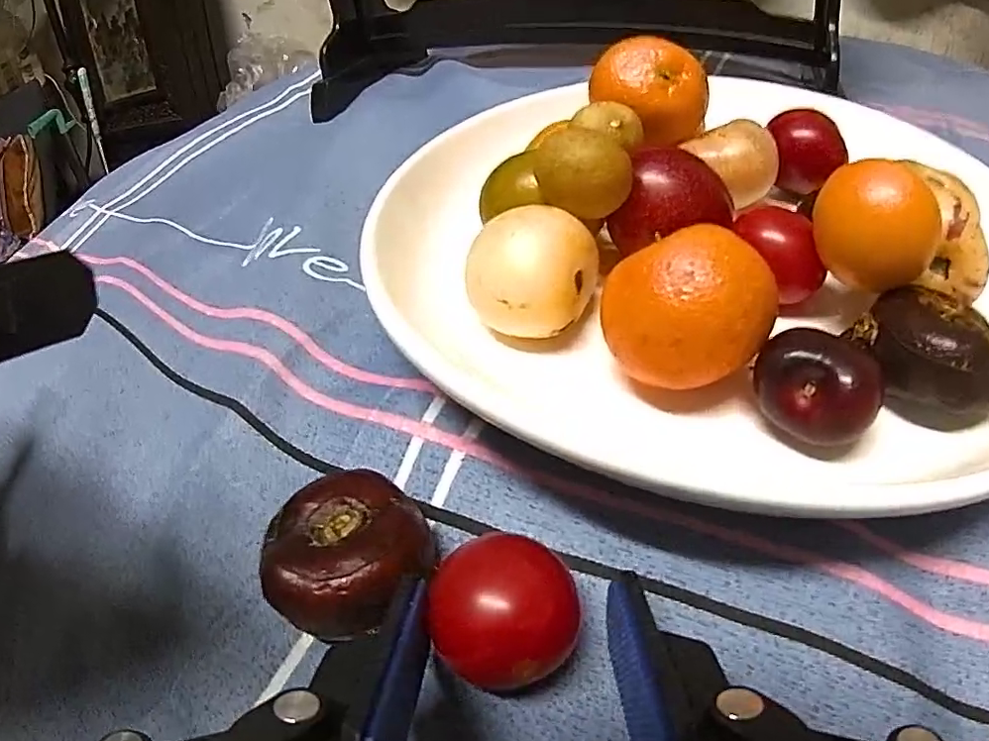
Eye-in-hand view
Suppose the image is rotated so its left edge becomes the top edge. Would the red tomato @ [504, 612] be above or below the dark brown chestnut-like fruit @ [346, 553]? Below
Which direction, left or right, would a camera pan that heads toward the dark brown chestnut-like fruit @ [346, 553]? Left
